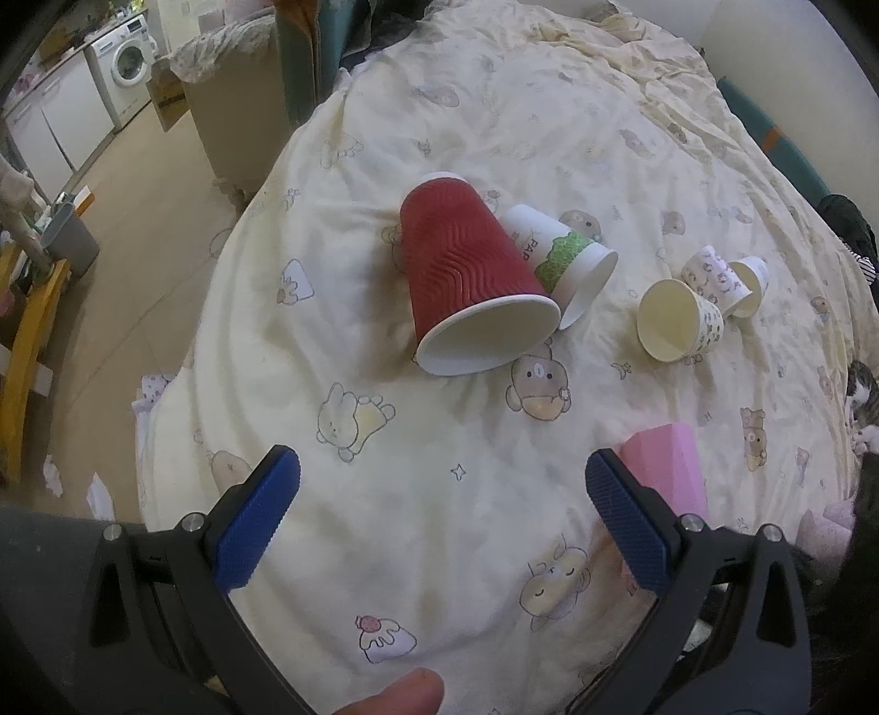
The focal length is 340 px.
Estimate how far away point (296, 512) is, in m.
0.144
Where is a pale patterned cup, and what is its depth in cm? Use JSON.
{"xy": [706, 271], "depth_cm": 26.3}
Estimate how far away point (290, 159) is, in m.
0.217
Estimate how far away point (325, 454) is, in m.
0.170
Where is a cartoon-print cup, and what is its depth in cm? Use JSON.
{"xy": [679, 324], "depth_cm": 22.8}
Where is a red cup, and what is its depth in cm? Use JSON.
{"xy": [480, 308], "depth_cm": 15.6}
